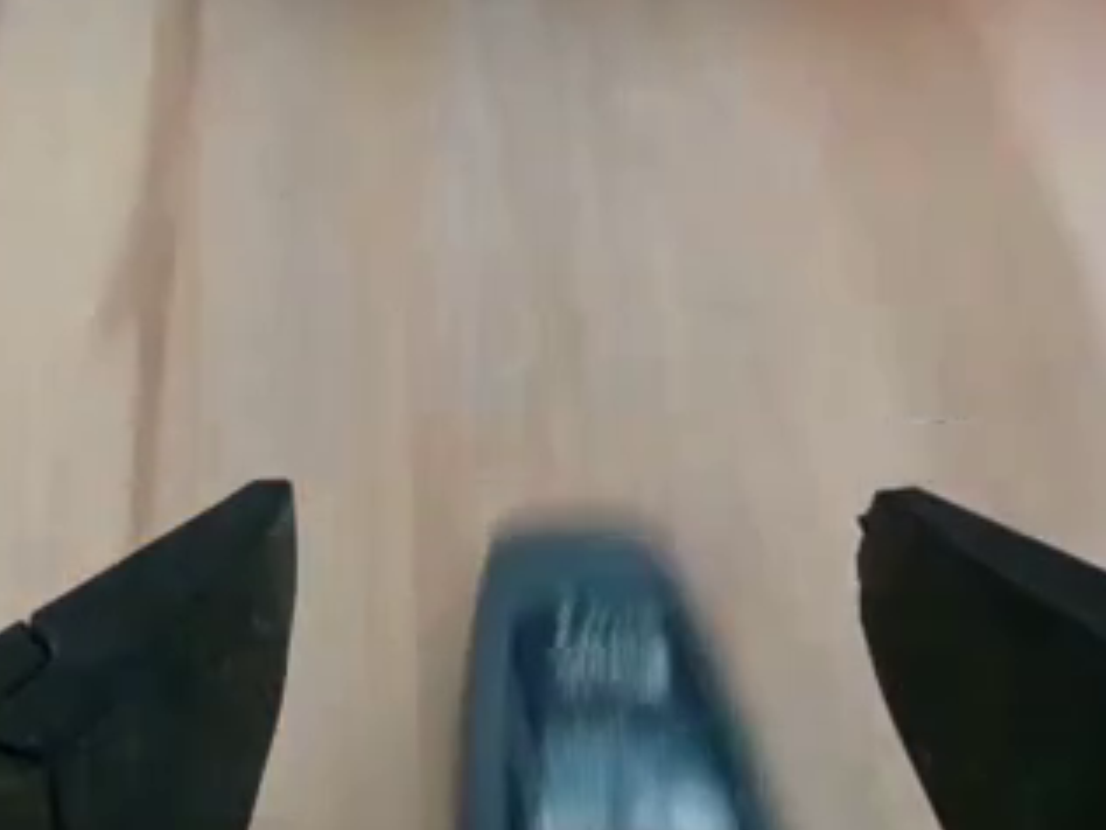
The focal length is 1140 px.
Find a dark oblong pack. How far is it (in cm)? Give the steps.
Position in the image: (610, 740)
Edges: (467, 740), (747, 740)
Size in pixels = 747 - 467 = 280 px
Real size ≈ 3.8 cm
Distance = focal length * real size / size in pixels = 1140 * 3.8 / 280 = 15.5 cm
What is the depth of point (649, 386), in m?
0.218
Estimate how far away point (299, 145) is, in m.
0.248
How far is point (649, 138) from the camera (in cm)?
25.2
